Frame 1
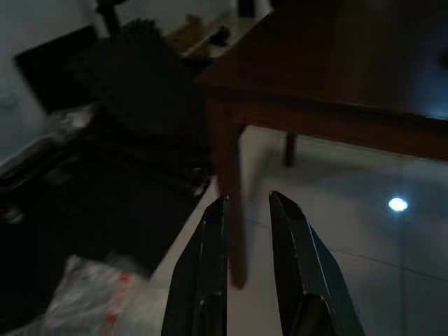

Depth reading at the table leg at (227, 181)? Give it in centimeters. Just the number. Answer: 56.4
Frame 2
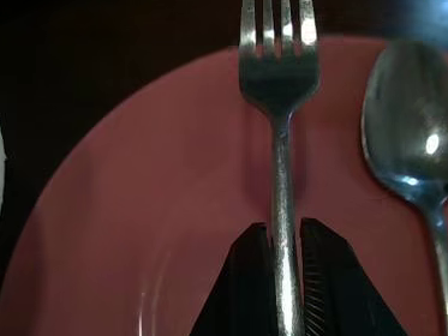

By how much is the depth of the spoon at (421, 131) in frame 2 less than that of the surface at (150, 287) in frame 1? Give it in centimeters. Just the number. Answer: 71.7
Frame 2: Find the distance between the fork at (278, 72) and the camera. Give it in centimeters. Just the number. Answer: 12.7
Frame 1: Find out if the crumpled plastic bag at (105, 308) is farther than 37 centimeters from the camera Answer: yes
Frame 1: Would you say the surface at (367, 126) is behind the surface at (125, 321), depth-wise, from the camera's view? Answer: no
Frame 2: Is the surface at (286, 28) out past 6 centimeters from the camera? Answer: yes
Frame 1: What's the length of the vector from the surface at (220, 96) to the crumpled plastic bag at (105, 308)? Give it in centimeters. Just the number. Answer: 71.6
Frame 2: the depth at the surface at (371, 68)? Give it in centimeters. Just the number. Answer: 16.1
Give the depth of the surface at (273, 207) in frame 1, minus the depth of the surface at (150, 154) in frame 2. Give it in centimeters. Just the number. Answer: -5.2
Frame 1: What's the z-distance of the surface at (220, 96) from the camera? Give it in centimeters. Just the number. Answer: 42.9
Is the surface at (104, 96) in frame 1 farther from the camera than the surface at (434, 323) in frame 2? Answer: yes
